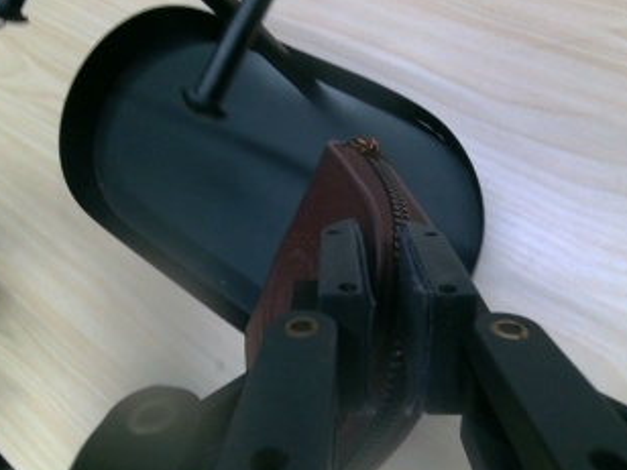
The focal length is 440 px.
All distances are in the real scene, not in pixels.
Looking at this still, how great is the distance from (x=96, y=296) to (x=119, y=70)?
0.545 ft

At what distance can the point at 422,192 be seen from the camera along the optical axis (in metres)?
0.244

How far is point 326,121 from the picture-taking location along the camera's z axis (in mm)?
271

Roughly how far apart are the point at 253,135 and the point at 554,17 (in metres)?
0.187

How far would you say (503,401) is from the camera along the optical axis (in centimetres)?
5.9

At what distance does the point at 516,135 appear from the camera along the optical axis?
23.1cm

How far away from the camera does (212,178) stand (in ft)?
0.972

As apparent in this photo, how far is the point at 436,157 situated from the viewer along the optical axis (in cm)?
24.2

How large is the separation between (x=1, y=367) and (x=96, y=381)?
89mm

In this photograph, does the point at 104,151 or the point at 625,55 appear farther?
the point at 104,151

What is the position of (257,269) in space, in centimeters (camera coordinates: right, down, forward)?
(-3.4, 2.1, 27.5)

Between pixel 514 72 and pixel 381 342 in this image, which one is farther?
pixel 514 72

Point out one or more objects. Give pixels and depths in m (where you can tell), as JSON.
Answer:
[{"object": "black tray", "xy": [163, 171], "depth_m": 0.312}, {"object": "brown zipped pouch", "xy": [306, 241]}]

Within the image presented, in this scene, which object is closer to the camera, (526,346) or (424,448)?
(526,346)

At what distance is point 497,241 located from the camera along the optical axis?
0.228 m

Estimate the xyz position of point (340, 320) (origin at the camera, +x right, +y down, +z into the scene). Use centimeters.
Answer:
(0.5, 1.5, 7.9)

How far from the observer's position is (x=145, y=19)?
0.995 ft

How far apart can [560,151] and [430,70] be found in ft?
0.282
